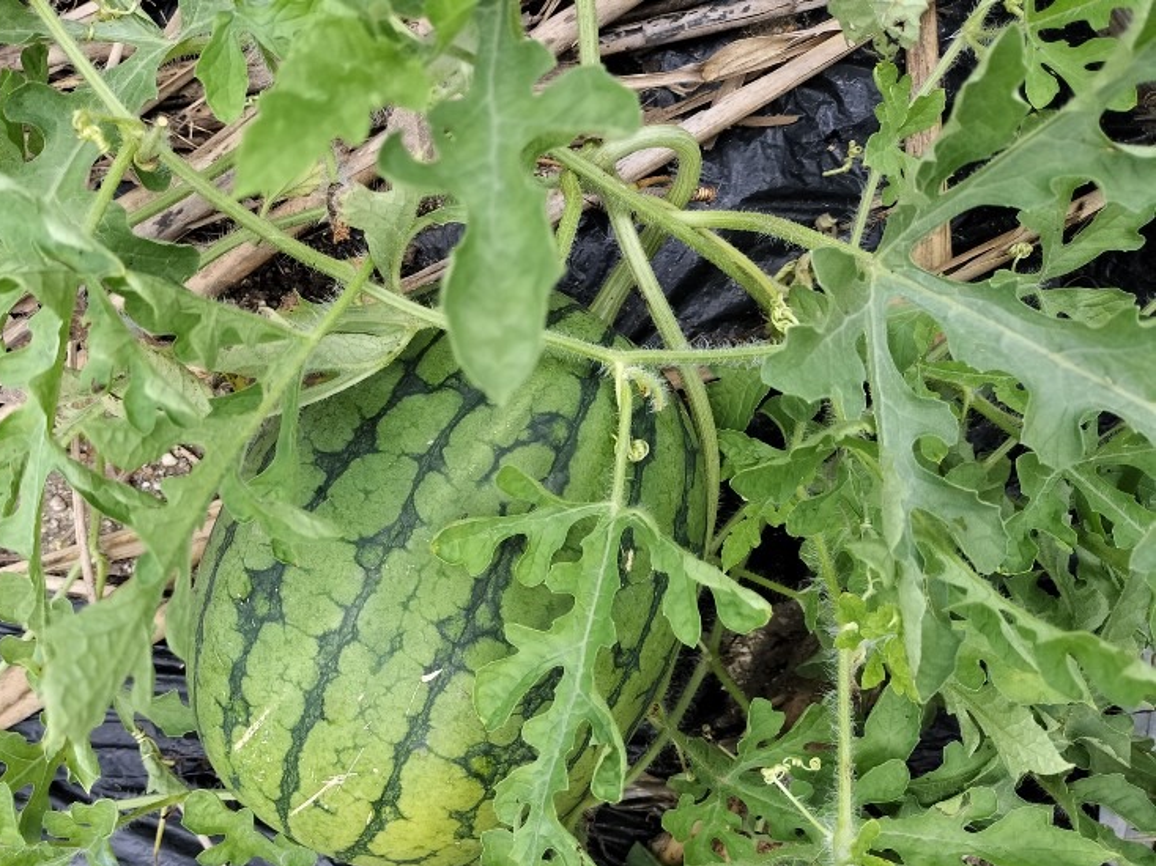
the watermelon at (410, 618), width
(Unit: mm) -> 192 mm
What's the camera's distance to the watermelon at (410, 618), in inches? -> Its depth is about 26.9 in.
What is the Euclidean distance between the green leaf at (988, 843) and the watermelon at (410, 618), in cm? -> I'd say 24.2 cm.
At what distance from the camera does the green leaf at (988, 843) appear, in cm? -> Depth: 63.4 cm.
